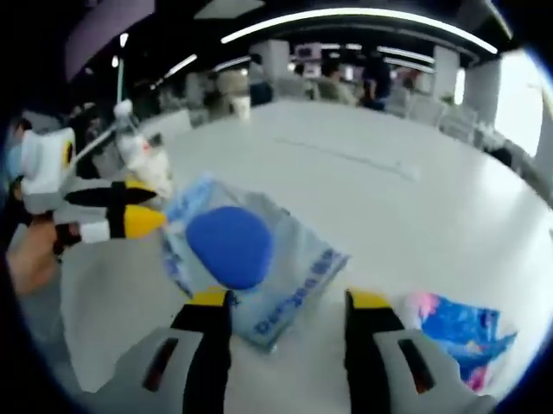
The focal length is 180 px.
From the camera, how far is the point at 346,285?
138 millimetres

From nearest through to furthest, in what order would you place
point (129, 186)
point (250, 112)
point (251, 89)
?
point (129, 186)
point (250, 112)
point (251, 89)

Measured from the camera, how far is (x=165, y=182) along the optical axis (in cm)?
21.6

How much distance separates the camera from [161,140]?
149.6 centimetres

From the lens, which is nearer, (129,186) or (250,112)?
(129,186)

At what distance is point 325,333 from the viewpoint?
0.110 metres

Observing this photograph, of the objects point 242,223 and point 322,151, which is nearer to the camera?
point 242,223

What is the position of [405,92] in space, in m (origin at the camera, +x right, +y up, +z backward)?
(1.708, 1.677, -1.783)

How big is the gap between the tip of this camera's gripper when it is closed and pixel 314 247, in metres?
0.038

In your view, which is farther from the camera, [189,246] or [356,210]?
[356,210]

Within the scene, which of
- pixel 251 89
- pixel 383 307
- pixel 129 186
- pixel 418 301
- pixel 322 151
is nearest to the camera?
pixel 383 307

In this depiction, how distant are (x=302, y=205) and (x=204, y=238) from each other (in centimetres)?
11.8

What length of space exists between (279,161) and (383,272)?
24.1 centimetres

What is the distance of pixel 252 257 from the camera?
15.2 cm

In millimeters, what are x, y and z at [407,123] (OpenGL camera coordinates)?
(483, 345, -550)

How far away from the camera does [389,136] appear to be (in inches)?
16.05

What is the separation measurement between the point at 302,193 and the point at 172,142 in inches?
21.71

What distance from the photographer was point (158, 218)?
16.2 centimetres

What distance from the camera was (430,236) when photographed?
162 millimetres

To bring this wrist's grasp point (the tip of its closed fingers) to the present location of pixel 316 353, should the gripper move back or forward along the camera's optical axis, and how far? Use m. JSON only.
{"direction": "back", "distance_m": 0.029}

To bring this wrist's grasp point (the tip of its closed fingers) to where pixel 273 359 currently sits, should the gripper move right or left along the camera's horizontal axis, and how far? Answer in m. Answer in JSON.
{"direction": "left", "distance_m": 0.020}

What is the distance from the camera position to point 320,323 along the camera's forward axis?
0.116 metres

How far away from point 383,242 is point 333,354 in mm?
118

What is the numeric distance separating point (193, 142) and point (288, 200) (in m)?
0.410

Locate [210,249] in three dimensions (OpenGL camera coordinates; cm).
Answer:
(-7.0, -3.7, -16.0)

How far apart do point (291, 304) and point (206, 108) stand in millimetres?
5208

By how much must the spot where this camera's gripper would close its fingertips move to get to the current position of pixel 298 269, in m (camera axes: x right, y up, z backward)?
(-0.001, 0.008, -0.013)
